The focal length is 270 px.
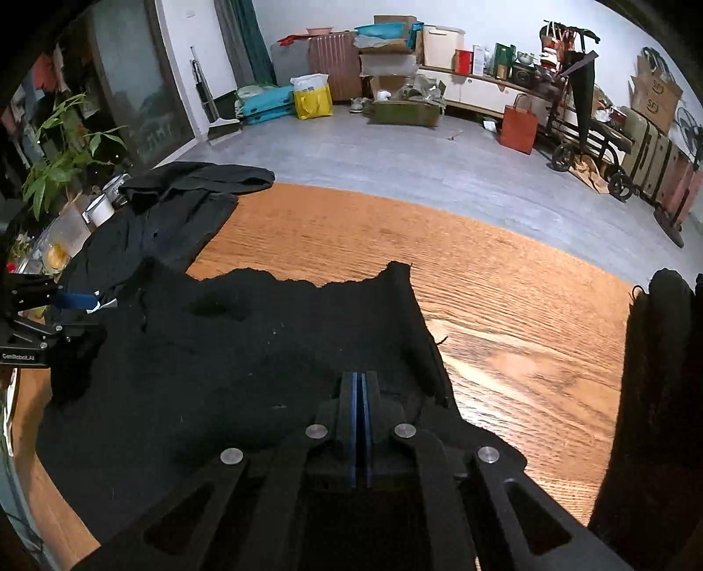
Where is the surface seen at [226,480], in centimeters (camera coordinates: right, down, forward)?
(-3.4, 4.7, 5.6)

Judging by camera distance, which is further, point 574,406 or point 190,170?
point 190,170

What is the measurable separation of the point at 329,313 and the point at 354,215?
136 millimetres

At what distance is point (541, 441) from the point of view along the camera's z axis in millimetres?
151

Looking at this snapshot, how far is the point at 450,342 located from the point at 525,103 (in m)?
1.918

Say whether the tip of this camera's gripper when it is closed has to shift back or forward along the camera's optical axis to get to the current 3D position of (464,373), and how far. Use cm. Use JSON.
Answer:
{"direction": "forward", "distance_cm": 6.0}

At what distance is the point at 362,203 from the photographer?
305 mm

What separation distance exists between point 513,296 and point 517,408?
4.14 inches

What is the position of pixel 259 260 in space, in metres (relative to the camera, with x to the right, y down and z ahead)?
(-0.097, -0.045, 0.264)

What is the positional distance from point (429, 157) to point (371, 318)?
52.83 inches

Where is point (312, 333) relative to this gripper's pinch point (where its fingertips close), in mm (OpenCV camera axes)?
(-32, -15, 69)

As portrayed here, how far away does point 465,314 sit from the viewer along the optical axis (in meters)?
0.217

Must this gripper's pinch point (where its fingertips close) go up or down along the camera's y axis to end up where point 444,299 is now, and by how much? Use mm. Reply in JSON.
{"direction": "up", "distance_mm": 41}

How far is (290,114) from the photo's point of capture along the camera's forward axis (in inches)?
76.07

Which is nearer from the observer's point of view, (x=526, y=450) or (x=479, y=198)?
(x=526, y=450)

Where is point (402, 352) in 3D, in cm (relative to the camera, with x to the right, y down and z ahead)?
(3.4, 3.4, 18.7)

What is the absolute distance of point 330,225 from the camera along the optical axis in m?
0.288

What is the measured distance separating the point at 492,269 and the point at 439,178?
1.062 m

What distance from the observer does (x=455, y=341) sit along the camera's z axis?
8.02 inches

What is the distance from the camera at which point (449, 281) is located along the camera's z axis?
0.237 metres

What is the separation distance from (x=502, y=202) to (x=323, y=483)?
4.102 ft

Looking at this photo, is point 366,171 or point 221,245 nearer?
point 221,245

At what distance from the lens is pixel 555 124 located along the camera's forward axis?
42.34 inches

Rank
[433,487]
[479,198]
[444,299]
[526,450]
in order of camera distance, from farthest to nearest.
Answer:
1. [479,198]
2. [444,299]
3. [526,450]
4. [433,487]

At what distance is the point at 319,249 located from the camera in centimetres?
26.9

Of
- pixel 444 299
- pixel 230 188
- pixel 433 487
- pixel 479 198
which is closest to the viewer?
pixel 433 487

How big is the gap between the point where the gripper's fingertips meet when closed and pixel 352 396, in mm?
32
